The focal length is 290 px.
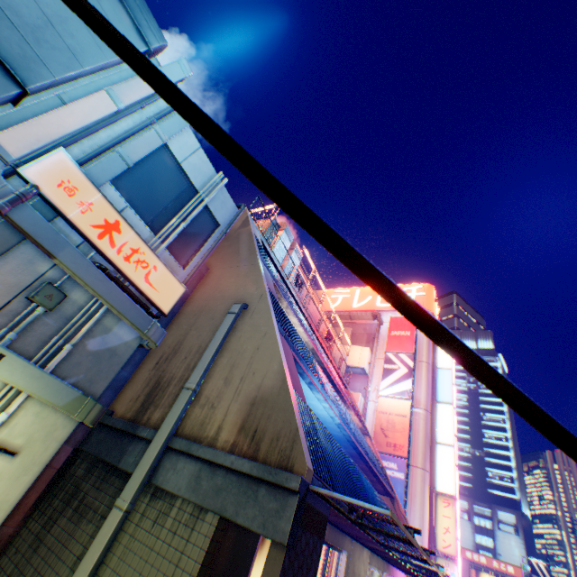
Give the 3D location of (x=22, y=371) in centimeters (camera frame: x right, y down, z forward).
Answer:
(-333, 105, 362)

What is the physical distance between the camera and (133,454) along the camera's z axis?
18.6 ft

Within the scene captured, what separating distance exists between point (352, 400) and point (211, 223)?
63.2ft

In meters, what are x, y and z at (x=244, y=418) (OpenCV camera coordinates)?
(-0.79, 2.37, 5.24)

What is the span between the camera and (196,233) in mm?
6488

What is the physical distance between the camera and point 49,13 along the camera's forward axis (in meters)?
3.87

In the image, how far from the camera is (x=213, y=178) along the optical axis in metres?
6.96

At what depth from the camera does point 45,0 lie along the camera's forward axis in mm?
3842

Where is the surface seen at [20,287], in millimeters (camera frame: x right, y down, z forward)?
(-3544, -18, 3812)

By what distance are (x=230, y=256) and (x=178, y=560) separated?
7.89 m

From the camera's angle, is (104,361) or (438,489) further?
(438,489)

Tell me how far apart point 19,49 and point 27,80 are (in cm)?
36

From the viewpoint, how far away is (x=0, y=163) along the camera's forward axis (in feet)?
11.2

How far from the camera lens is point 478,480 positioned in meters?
59.9

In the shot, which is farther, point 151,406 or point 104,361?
point 151,406

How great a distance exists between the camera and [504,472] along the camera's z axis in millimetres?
59062

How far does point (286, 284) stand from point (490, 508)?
71.1 m

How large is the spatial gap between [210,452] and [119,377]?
383 centimetres

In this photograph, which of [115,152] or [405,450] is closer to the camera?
[115,152]

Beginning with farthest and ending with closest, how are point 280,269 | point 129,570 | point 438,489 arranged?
point 438,489
point 280,269
point 129,570

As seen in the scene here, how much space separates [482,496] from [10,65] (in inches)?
3229

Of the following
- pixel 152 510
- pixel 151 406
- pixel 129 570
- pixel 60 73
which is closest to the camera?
pixel 60 73

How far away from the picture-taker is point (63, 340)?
13.5 feet
